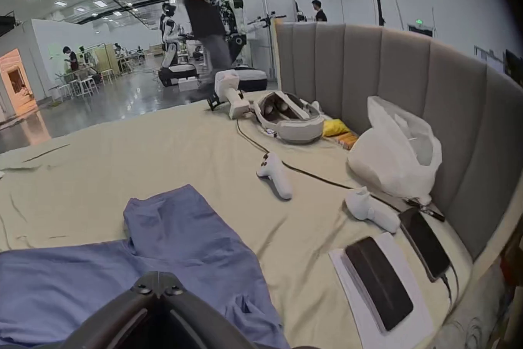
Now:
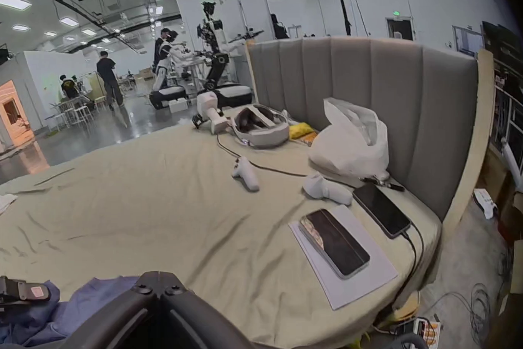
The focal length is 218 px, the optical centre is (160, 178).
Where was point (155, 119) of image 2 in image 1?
[163, 96]
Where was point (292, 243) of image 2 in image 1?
[332, 278]
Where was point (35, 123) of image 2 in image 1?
[39, 93]
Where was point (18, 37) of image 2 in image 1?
[26, 6]
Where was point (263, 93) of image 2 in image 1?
[289, 79]
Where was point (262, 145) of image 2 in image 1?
[292, 140]
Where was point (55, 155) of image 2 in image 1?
[58, 127]
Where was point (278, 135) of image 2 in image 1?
[312, 130]
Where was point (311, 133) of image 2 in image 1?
[347, 134]
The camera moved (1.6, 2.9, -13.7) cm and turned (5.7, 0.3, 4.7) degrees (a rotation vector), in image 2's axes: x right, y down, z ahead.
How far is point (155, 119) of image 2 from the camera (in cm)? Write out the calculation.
Match in image 1: (163, 96)
Lens distortion: small
With the camera's turn undone = (163, 96) rotated by (-5.7, -0.3, -4.7) degrees = (156, 120)
Disparity in x = 156 - 155 = 1 px, too small to triangulate
Depth: about 362.0 cm
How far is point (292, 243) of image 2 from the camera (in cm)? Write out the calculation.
Match in image 1: (332, 278)
Lens distortion: too large to triangulate
Depth: about 35.9 cm
